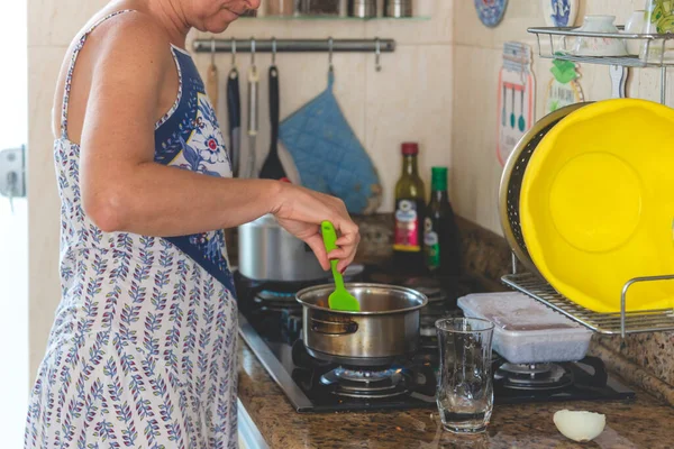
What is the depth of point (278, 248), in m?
2.772
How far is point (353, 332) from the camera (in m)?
2.242
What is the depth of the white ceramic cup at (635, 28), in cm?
199.7
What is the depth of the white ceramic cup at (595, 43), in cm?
204.5
